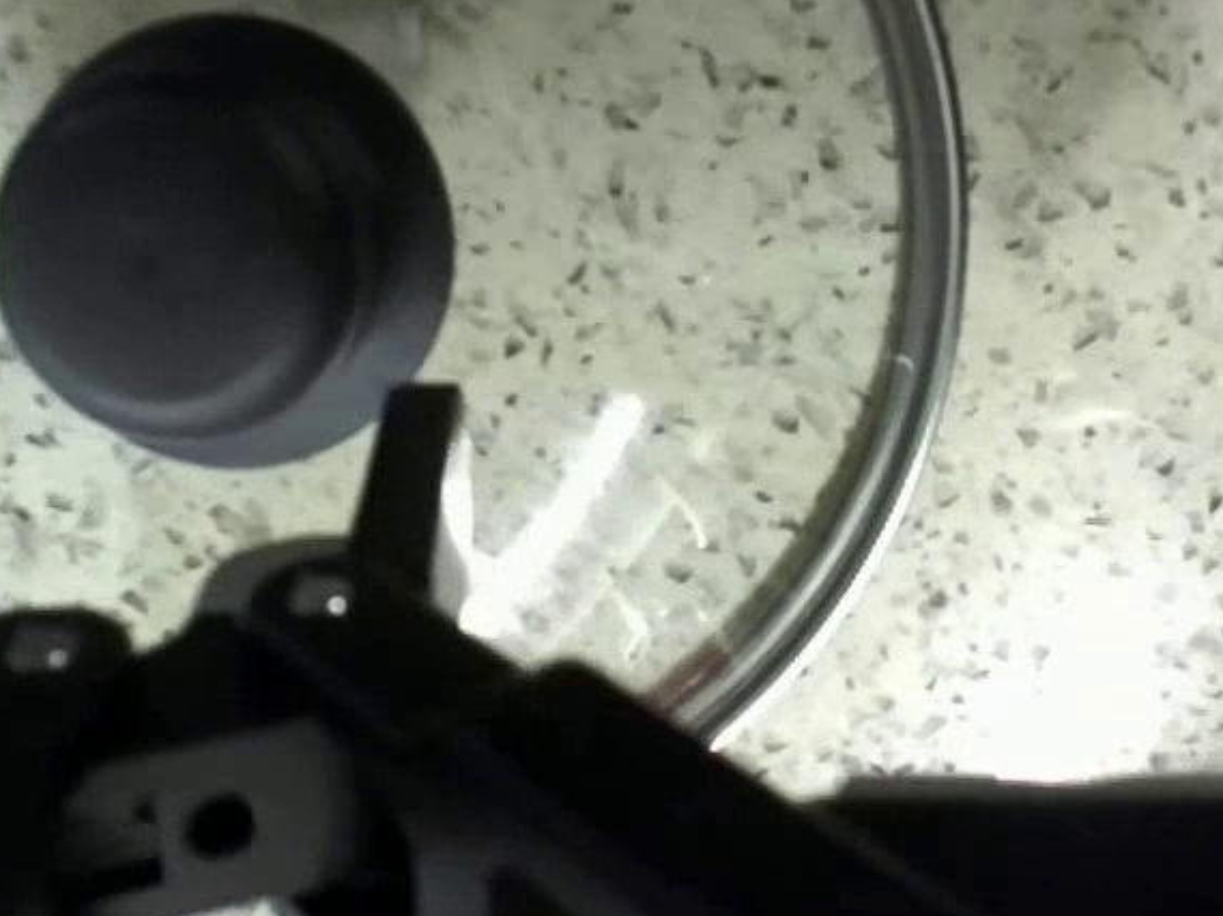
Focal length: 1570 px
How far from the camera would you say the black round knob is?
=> Approx. 0.175 metres.
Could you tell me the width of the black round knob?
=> Approx. 0.053 metres.
